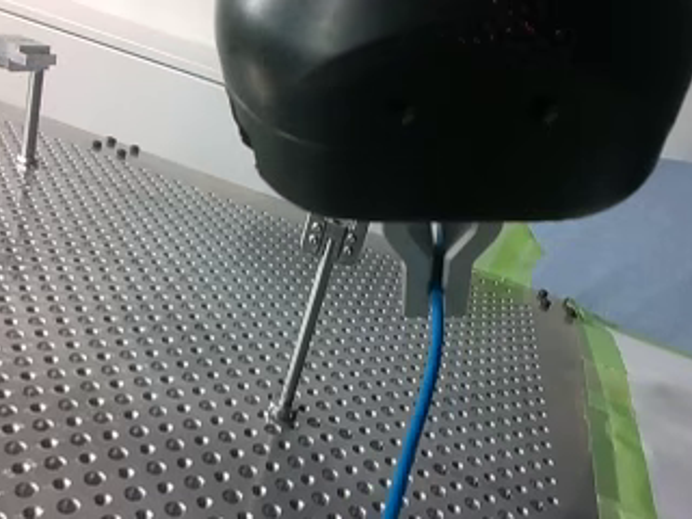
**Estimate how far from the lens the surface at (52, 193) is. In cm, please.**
Roughly 60.3 centimetres

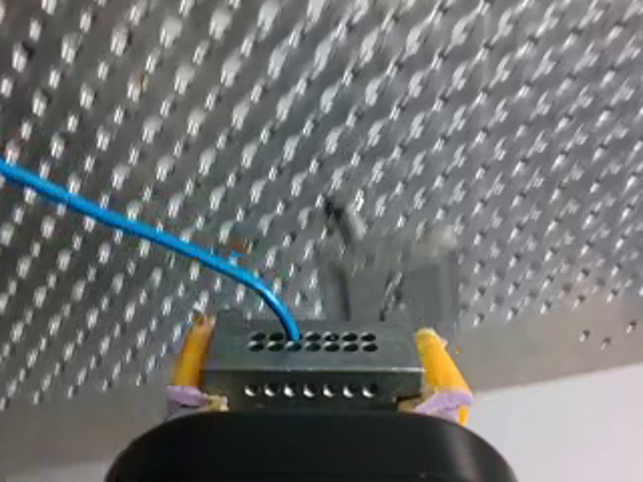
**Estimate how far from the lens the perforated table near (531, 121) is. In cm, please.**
Roughly 29.1 centimetres

